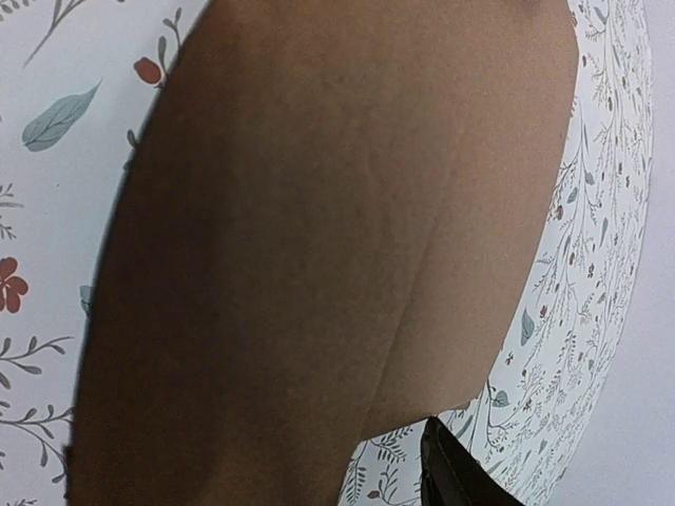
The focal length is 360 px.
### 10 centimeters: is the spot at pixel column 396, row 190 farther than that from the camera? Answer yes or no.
Yes

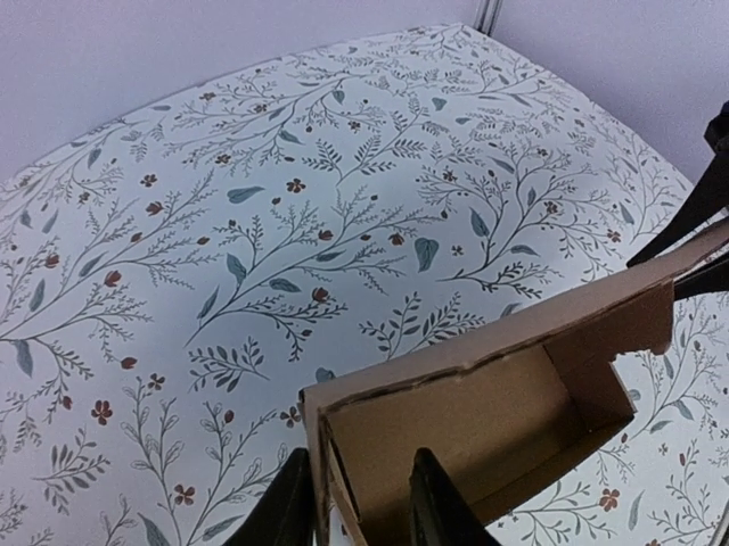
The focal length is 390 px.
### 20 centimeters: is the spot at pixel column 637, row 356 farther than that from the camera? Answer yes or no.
Yes

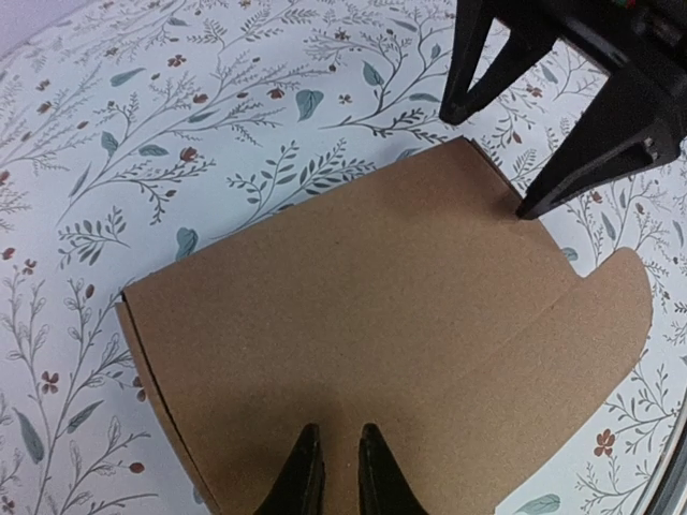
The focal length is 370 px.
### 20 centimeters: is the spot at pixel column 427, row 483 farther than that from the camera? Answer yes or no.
No

